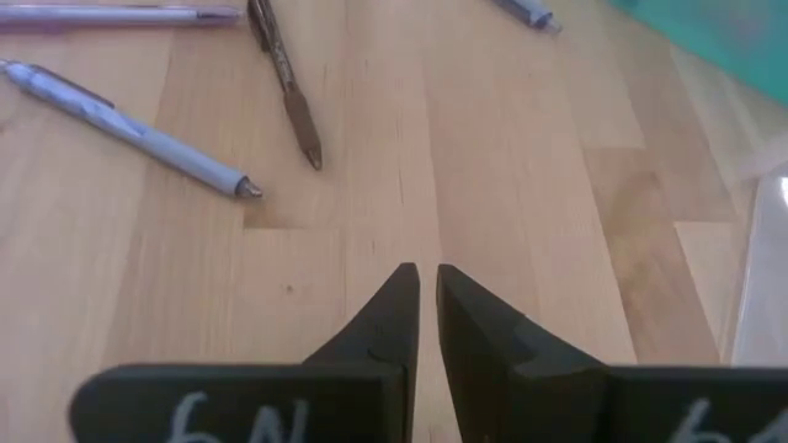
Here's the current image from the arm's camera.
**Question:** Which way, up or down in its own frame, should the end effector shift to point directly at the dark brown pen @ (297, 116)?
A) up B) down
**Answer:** A) up

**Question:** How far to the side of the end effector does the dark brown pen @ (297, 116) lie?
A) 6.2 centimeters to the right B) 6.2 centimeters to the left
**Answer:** B) 6.2 centimeters to the left

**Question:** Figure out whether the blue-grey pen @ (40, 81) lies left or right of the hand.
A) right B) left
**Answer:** B) left

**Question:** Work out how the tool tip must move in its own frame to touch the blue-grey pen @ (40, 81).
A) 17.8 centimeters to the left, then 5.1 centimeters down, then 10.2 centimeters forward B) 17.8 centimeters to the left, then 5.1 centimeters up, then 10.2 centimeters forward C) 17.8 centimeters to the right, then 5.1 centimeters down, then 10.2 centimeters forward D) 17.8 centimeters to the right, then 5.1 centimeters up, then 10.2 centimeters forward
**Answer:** B) 17.8 centimeters to the left, then 5.1 centimeters up, then 10.2 centimeters forward

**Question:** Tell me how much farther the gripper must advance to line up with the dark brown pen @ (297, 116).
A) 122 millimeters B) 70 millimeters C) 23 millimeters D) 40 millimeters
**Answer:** A) 122 millimeters

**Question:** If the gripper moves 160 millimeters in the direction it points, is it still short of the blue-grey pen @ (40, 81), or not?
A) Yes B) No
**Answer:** B) No

